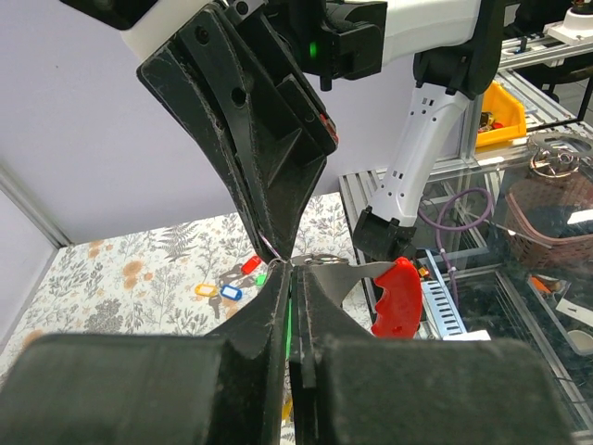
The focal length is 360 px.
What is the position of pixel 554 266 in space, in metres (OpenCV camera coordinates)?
(0.429, 0.066, 0.596)

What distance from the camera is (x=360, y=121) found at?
790 mm

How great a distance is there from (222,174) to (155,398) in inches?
6.10

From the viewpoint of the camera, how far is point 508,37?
4.132ft

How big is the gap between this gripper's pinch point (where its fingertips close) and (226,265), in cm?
61.0

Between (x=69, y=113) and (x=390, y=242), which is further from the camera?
(x=69, y=113)

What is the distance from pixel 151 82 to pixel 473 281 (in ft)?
1.92

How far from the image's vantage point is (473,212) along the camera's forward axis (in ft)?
2.36

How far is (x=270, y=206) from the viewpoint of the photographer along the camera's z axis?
168 millimetres

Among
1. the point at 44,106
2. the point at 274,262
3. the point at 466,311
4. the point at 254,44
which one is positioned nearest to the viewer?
the point at 274,262

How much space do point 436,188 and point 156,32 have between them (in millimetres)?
722

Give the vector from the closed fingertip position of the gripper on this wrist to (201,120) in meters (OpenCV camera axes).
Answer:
(-0.045, -0.072, 0.033)

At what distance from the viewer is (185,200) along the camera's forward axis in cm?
89.2

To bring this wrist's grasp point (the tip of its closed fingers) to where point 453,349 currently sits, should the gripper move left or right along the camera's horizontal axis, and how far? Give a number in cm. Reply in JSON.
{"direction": "right", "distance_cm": 1.8}

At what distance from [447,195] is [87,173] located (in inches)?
31.83

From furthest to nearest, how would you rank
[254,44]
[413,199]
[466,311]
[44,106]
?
[44,106] → [466,311] → [413,199] → [254,44]

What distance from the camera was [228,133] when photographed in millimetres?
179

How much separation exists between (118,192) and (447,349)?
0.94 m

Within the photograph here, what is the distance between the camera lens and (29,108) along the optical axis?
2.312 feet

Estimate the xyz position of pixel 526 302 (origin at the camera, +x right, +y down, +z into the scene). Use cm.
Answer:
(35.8, 11.8, 55.9)

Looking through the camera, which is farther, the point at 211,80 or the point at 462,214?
the point at 462,214

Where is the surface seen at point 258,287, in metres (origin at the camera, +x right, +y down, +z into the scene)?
(-0.077, 0.115, 0.682)

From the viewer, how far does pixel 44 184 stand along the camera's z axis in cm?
82.4

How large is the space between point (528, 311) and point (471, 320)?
0.288 feet

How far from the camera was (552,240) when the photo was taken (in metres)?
0.63

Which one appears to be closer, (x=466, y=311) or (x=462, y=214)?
(x=466, y=311)

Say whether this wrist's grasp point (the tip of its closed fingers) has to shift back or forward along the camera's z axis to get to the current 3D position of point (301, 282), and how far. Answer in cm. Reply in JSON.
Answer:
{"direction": "back", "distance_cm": 3.1}
